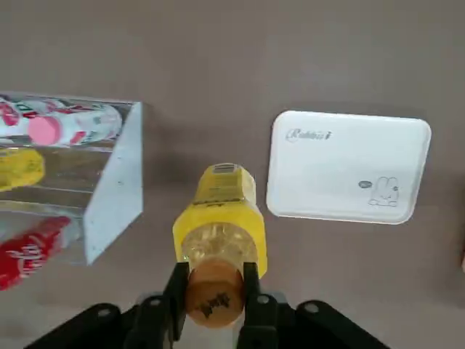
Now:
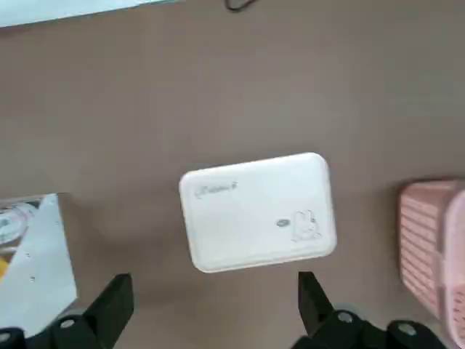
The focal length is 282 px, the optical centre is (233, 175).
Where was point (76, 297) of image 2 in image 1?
[141, 211]
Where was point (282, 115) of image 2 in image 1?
[403, 71]
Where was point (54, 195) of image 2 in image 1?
[139, 103]
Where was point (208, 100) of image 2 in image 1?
[329, 36]
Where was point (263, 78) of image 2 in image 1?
[396, 24]
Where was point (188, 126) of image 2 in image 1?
[299, 60]
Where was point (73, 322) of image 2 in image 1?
on the gripper
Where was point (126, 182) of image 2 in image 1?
[217, 106]
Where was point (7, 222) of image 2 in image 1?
[99, 120]
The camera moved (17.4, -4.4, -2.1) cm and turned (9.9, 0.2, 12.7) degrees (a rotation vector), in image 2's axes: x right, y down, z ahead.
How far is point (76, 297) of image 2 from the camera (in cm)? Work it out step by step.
Same point in image 1: (141, 211)
Lens distortion: small
With the camera's turn undone = (141, 211) rotated by (-9.9, -0.2, -12.7) degrees = (152, 283)
Disparity in x = 152 - 76 = 76 px
Pixels from centre = 152 - 233 = -81 px
Depth = (focal length * move right - pixels from centre * move ahead) / disparity = (282 * 17.4 - (-81) * (-2.1)) / 76 = (4906.8 - 170.1) / 76 = 4736.7 / 76 = 62.3 cm
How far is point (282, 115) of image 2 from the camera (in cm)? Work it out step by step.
Same point in image 1: (403, 71)
Lens distortion: small
With the camera's turn undone = (403, 71) rotated by (-9.9, -0.2, -12.7) degrees = (372, 91)
Disparity in x = 372 - 282 = 90 px
Pixels from centre = 372 - 233 = 139 px
Depth = (focal length * move right - pixels from centre * move ahead) / disparity = (282 * 17.4 - 139 * (-2.1)) / 90 = (4906.8 - (-291.9)) / 90 = 5198.7 / 90 = 57.8 cm
